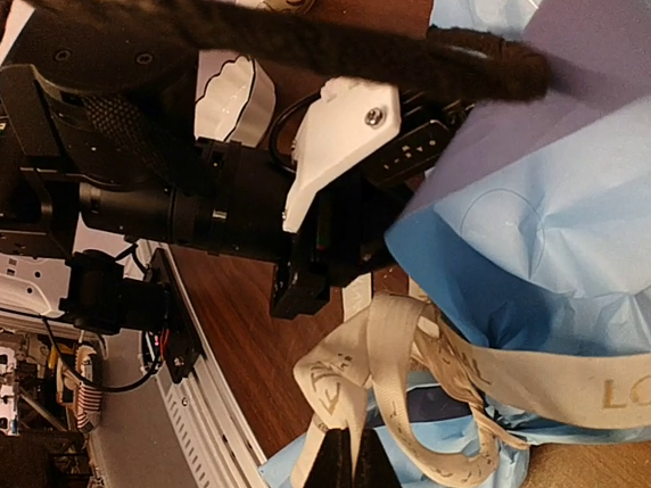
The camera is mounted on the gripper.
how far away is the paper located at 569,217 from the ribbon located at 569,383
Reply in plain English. The segment joining the ribbon located at 569,383 and the paper located at 569,217 has a length of 56 mm.
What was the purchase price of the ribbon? The purchase price of the ribbon cannot be determined from the photo.
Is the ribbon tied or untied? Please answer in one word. Tied
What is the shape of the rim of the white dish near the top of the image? Scalloped, with a wavy edge.
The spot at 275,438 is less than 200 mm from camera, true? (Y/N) N
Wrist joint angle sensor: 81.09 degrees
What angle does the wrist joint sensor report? The wrist joint sensor reports an angle of 81.09 degrees.
